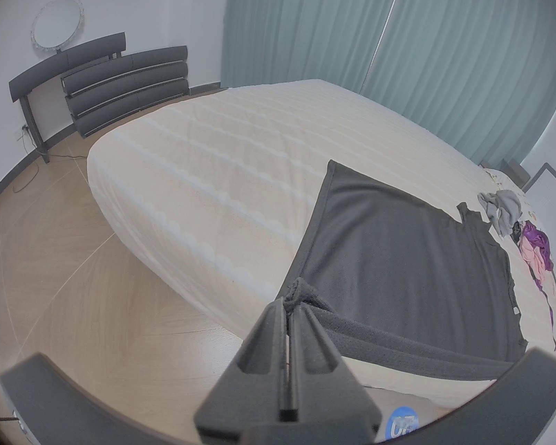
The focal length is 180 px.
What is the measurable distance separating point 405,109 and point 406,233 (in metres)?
1.55

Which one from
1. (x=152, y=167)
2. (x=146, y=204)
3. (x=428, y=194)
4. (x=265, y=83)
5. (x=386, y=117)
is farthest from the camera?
(x=265, y=83)

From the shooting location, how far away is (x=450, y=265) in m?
0.24

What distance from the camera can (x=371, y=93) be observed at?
1.19 metres

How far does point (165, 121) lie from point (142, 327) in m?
0.60

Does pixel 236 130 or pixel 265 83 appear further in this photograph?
pixel 265 83

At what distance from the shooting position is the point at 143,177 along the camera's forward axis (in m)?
0.25

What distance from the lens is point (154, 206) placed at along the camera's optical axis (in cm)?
23.1

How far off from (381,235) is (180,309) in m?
0.60

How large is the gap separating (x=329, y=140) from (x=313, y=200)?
0.23 metres

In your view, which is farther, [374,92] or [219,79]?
[219,79]

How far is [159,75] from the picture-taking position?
118.4 cm

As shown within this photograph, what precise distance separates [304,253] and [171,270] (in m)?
0.24

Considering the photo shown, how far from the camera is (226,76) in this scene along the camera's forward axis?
1721mm

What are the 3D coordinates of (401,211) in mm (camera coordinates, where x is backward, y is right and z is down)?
(-293, 233, -19)

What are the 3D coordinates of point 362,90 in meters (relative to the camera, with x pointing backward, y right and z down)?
(-1.215, 0.722, -1.135)

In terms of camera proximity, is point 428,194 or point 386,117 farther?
point 386,117

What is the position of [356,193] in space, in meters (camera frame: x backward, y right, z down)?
(-0.298, 0.139, -0.051)

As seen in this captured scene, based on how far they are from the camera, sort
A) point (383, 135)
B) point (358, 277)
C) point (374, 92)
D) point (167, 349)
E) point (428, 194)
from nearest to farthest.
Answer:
point (358, 277) < point (428, 194) < point (167, 349) < point (383, 135) < point (374, 92)

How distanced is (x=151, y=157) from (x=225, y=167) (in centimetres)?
14.6

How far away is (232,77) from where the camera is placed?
1697 mm

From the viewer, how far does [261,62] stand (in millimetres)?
1435

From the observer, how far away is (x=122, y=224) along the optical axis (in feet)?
1.01
